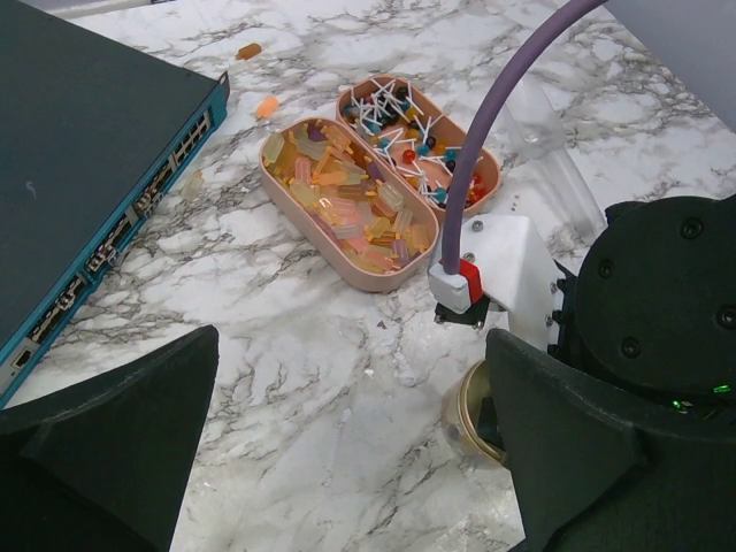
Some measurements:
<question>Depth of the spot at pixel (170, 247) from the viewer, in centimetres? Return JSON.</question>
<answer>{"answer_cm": 42.0}</answer>
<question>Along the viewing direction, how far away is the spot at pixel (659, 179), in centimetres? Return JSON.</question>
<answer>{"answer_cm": 55.9}</answer>
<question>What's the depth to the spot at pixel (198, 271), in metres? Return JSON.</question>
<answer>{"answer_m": 0.414}</answer>
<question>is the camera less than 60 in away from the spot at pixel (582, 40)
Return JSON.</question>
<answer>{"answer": true}</answer>
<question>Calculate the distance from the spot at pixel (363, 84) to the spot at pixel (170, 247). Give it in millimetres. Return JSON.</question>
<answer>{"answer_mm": 266}</answer>
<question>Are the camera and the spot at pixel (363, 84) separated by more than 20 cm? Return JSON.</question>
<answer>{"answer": true}</answer>
